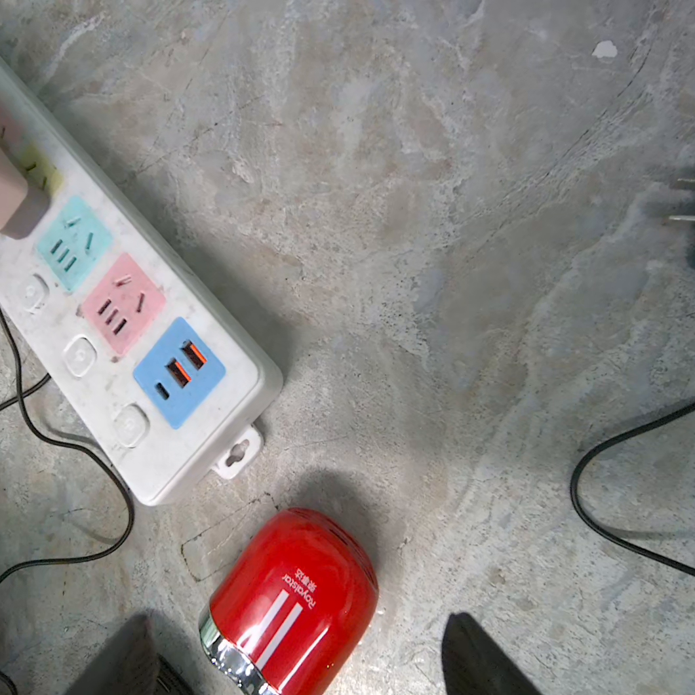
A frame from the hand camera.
The white power strip is where the red shaver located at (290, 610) has to end up. Which way does it move, left or right?
A) right B) left
=> B)
in the photo, does the red shaver have to go down or up to get to the white power strip?
A) down B) up
=> B)
Would 0.13 metres of travel straight ahead put the fingertips further forward than the red shaver?
A) No B) Yes
=> B)
